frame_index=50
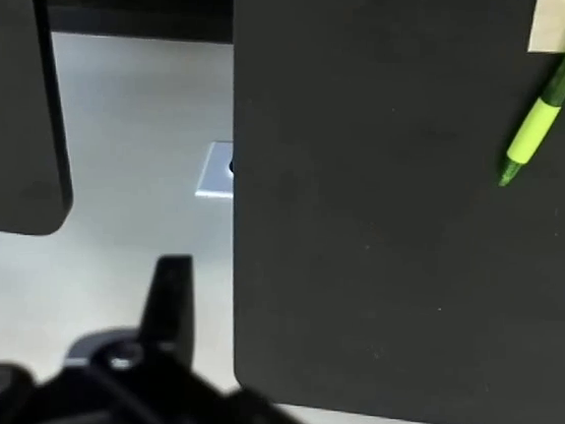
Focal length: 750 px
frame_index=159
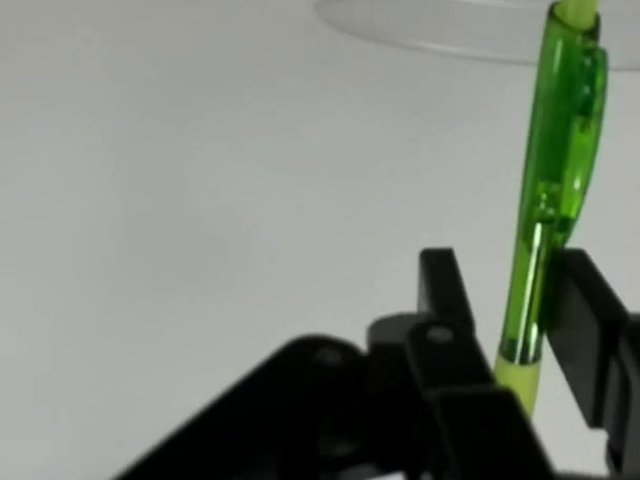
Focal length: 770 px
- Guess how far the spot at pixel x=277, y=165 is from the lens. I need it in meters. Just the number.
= 0.393
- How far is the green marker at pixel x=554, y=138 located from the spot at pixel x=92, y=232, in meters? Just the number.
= 0.288
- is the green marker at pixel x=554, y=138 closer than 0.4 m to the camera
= Yes.
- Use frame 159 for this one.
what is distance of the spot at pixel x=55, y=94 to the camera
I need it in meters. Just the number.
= 0.382
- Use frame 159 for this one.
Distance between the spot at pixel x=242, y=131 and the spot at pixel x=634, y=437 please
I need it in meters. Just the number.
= 0.300
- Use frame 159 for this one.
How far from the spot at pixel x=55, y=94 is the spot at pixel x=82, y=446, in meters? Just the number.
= 0.183
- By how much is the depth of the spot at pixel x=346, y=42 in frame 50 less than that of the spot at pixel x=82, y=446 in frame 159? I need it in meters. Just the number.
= 0.085
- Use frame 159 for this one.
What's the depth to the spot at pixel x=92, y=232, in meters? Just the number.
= 0.396
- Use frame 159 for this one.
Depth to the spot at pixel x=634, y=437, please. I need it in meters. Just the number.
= 0.115
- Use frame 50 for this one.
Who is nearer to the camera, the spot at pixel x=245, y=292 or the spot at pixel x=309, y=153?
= spot at pixel x=309, y=153
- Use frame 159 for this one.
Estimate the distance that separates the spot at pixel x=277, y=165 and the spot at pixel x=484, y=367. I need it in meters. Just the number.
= 0.285
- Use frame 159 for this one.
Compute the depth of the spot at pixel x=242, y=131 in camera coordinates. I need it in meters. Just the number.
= 0.389
